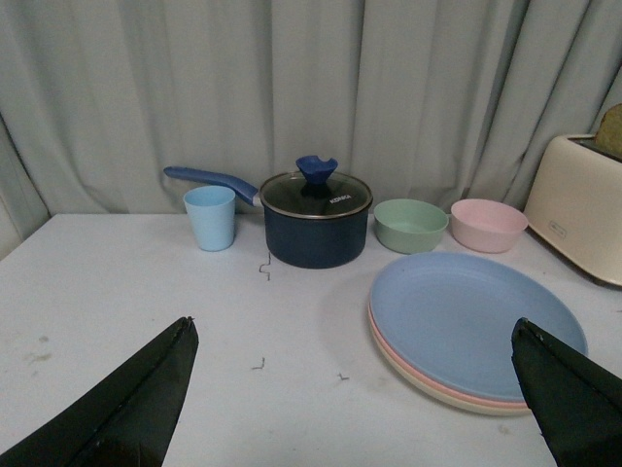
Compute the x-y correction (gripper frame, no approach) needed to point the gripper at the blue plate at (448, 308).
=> 0.163 m to the right, then 0.248 m down.
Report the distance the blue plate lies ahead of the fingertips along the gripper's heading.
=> 0.297 m.
